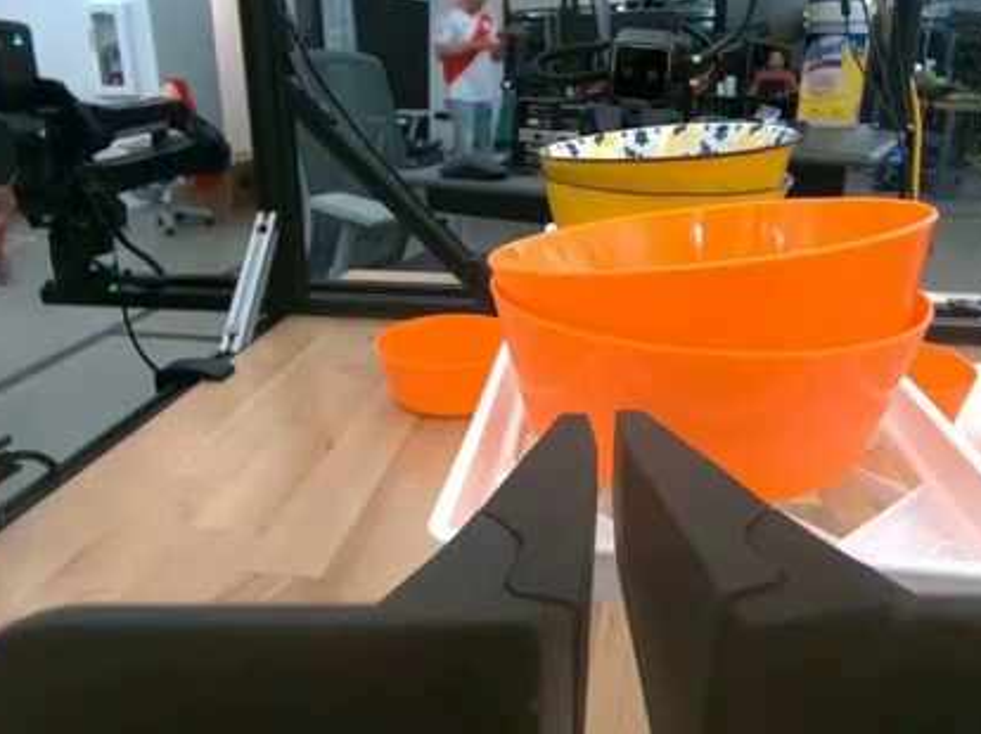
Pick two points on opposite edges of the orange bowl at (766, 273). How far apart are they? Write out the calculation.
True size ≈ 10.0 cm
Edges: (494, 274), (920, 274)
Size in pixels = 920 − 494 = 426 px
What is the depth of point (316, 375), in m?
0.649
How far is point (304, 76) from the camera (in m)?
0.746
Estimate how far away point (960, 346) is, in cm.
72.9
